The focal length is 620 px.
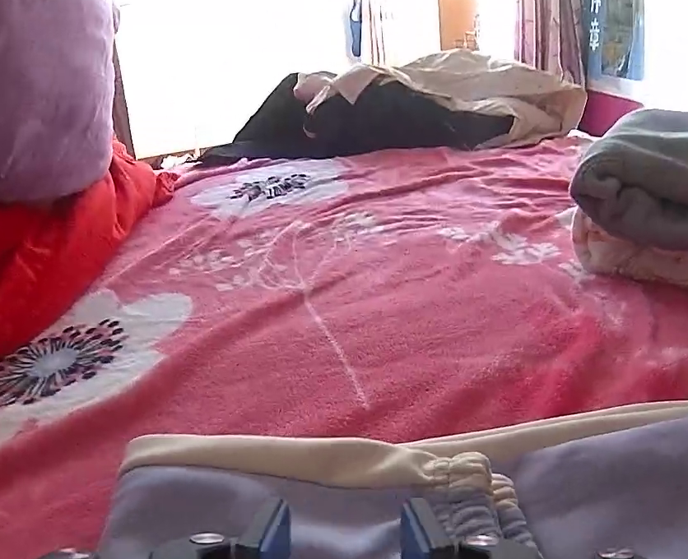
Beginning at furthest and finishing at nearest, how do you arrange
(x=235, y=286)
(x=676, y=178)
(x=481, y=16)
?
(x=481, y=16) > (x=235, y=286) > (x=676, y=178)

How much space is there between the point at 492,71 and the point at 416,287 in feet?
2.382

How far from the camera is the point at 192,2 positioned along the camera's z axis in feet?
9.597

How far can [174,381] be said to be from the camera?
0.353 metres

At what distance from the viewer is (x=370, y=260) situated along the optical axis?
522 millimetres

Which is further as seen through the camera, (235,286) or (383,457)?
(235,286)

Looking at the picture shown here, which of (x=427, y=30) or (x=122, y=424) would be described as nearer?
(x=122, y=424)

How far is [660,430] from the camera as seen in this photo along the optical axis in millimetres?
246

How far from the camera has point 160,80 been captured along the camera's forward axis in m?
2.991

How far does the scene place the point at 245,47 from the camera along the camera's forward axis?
121.32 inches

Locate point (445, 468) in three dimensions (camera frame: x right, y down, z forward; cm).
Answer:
(4.1, 7.4, 23.3)

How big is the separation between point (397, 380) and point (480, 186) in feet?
1.342

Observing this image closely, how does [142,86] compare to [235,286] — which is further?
[142,86]

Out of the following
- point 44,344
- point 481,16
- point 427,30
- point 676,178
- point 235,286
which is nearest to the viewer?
point 676,178

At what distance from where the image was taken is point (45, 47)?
448 millimetres

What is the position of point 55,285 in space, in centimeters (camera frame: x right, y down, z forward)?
(-24.2, -0.1, 47.8)

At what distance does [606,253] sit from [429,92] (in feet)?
1.945

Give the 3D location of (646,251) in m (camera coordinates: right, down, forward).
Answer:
(0.237, -0.029, 0.443)

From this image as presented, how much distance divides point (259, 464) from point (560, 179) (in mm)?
571

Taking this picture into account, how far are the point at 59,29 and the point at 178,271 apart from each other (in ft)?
0.822

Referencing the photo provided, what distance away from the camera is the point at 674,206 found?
1.327ft

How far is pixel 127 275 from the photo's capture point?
54.6 centimetres

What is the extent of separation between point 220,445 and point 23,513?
116mm
